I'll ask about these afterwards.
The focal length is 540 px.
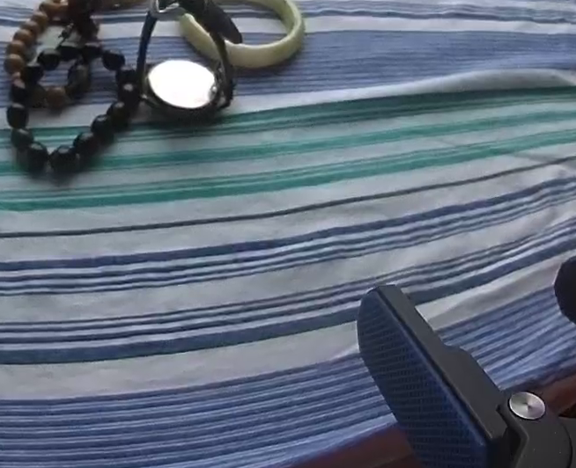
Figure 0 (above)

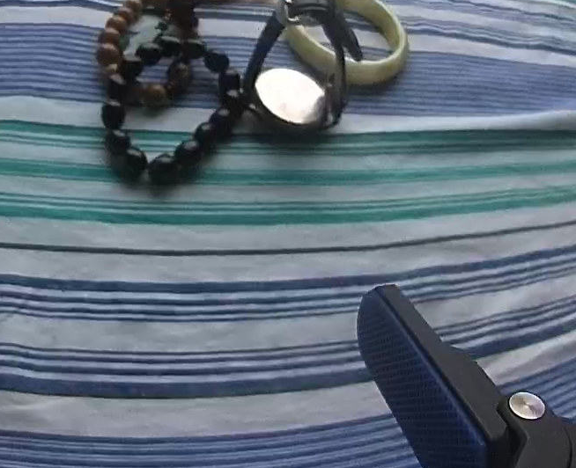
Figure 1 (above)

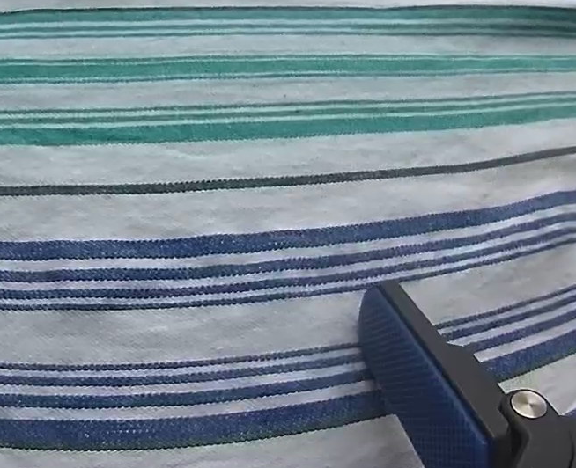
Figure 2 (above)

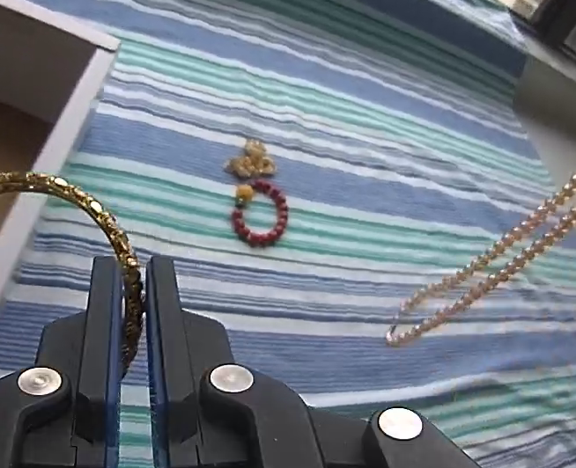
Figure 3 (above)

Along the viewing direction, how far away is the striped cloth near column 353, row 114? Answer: The camera depth at the striped cloth near column 353, row 114 is 687 mm.
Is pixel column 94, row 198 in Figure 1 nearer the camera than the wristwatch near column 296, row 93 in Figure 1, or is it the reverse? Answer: When pixel column 94, row 198 in Figure 1 and the wristwatch near column 296, row 93 in Figure 1 are compared by distance to the camera, the closer is pixel column 94, row 198 in Figure 1.
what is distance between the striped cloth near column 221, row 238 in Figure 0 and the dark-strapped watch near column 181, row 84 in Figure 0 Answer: The distance from the striped cloth near column 221, row 238 in Figure 0 to the dark-strapped watch near column 181, row 84 in Figure 0 is 87 mm.
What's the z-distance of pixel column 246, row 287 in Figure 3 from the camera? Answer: The camera is separated from pixel column 246, row 287 in Figure 3 by 441 mm.
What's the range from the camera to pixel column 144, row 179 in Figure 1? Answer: The estimated depth of pixel column 144, row 179 in Figure 1 from the camera is 224 mm.
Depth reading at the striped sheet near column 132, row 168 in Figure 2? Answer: Judging by eye, the striped sheet near column 132, row 168 in Figure 2 is 122 mm from the camera.
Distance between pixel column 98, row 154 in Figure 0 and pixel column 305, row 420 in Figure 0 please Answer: The direct distance between pixel column 98, row 154 in Figure 0 and pixel column 305, row 420 in Figure 0 works out to 153 mm.
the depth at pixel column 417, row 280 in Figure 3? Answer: Pixel column 417, row 280 in Figure 3 lies at roughly 564 mm from the camera.
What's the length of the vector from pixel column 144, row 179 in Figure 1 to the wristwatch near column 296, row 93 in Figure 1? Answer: As the crow flies, pixel column 144, row 179 in Figure 1 to the wristwatch near column 296, row 93 in Figure 1 is 88 mm.
